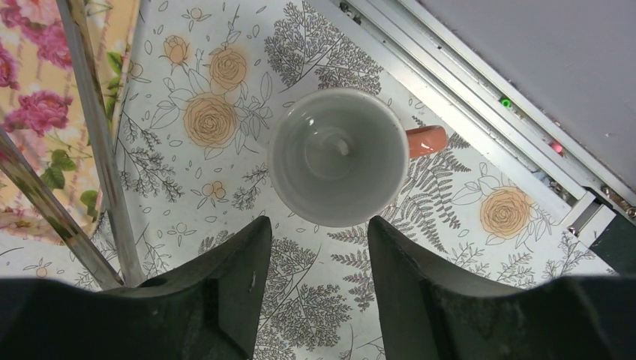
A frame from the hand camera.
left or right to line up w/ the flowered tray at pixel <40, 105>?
Left.
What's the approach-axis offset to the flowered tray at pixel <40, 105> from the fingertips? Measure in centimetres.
I'd say 10.9 cm.
